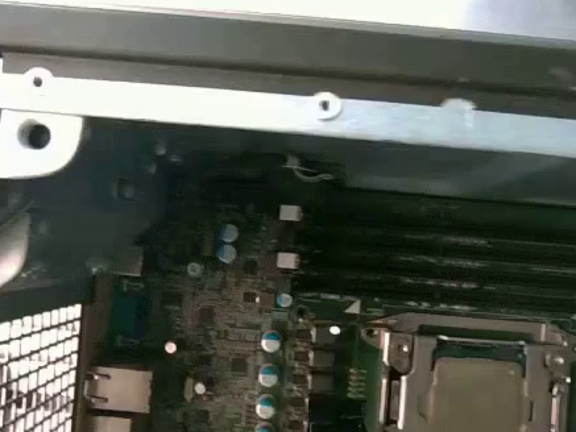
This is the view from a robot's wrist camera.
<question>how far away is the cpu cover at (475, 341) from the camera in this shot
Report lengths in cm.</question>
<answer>23.4</answer>
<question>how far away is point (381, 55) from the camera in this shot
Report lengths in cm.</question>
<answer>9.2</answer>
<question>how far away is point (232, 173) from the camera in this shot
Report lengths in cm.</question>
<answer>23.3</answer>
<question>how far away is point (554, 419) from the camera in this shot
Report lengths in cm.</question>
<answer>23.3</answer>
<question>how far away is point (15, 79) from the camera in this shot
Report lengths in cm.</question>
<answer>9.7</answer>
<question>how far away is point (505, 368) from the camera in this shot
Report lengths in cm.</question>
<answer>23.1</answer>
